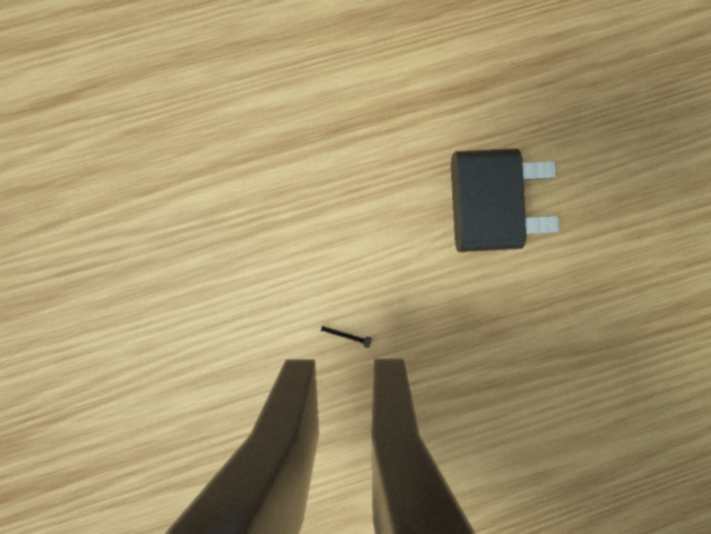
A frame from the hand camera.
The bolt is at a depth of 20.7 cm.
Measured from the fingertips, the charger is 10.3 cm away.
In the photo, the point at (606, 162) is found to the right of the gripper.
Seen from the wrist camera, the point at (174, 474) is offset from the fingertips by 7.5 cm to the left.
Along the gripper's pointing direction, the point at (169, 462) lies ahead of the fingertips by 5.3 cm.
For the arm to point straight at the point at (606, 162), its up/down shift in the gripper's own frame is 4.6 cm up.
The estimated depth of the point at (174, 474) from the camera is 20.7 cm.
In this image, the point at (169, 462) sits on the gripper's left.
